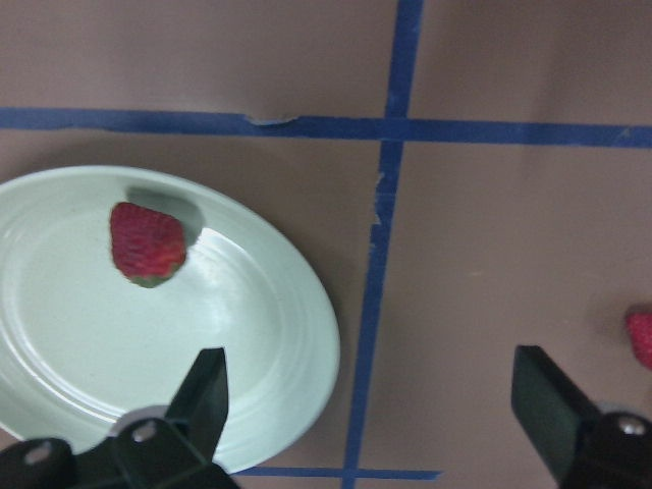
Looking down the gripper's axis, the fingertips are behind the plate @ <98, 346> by 86 mm.
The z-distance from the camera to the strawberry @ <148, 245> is 196 mm.
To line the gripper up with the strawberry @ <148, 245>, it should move 89 mm left and 30 mm up.
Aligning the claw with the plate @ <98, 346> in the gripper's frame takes 139 mm left and 36 mm down.
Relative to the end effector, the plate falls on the left.
